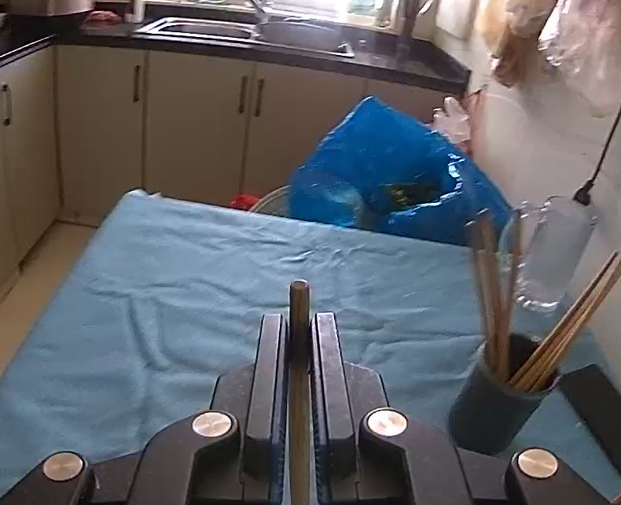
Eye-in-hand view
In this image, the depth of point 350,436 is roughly 7.8 cm.
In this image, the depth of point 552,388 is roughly 38.1 cm.
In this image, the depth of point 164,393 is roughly 43.3 cm.
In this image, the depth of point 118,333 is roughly 48.0 cm.
